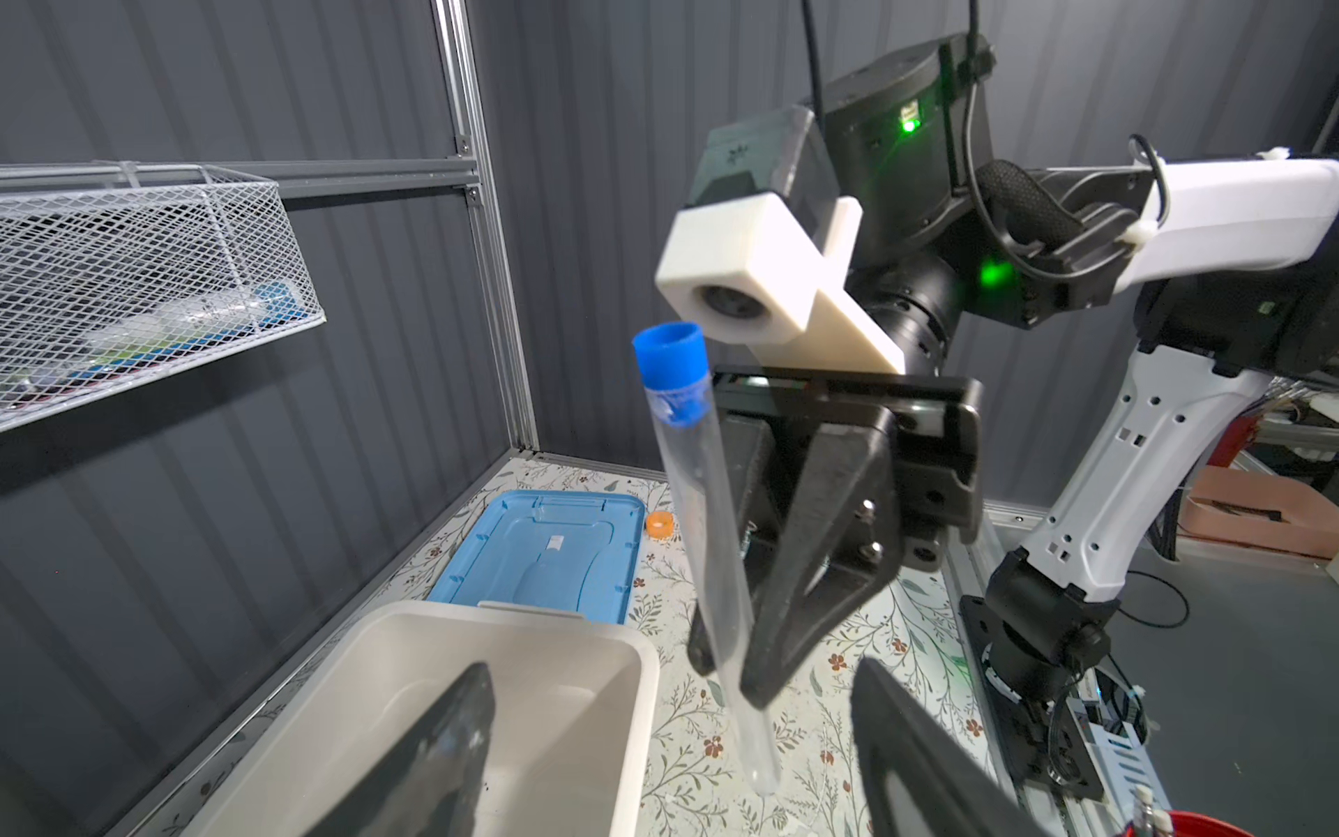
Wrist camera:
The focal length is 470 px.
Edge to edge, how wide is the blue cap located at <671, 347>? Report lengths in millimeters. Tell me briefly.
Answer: Width-wise, the blue cap located at <671, 347> comes in at 14mm.
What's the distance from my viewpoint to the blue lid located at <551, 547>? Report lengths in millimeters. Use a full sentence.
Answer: The blue lid located at <551, 547> appears at a camera distance of 657mm.
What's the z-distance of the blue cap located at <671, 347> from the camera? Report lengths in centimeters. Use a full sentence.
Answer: Relative to the camera, the blue cap located at <671, 347> sits at a depth of 9.4cm.
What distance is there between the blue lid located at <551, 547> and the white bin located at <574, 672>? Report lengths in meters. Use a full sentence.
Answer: The estimated distance from the white bin located at <574, 672> to the blue lid located at <551, 547> is 0.314m.
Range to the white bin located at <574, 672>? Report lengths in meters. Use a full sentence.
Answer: The estimated depth of the white bin located at <574, 672> from the camera is 0.358m.
